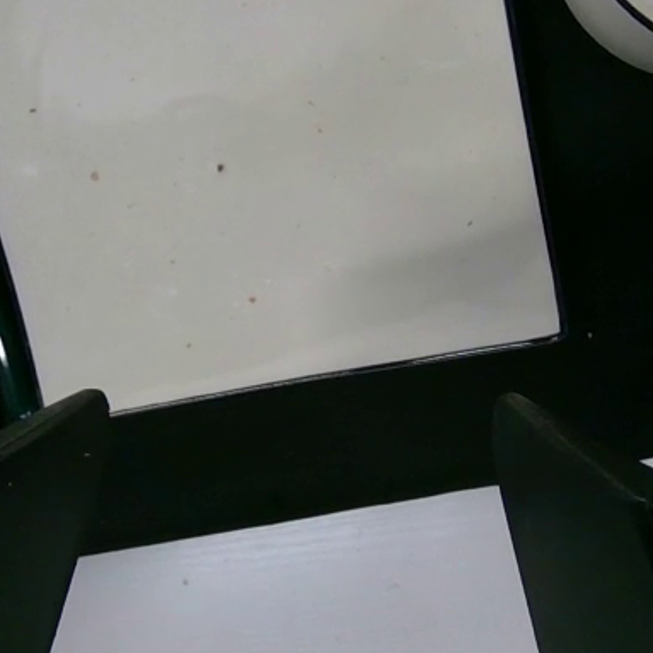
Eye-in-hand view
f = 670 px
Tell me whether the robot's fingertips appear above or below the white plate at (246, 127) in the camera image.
Below.
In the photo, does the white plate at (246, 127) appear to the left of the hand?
Yes.
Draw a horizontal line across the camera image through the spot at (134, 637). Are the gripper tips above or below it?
Above.
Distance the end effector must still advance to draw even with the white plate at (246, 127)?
13.6 centimeters.
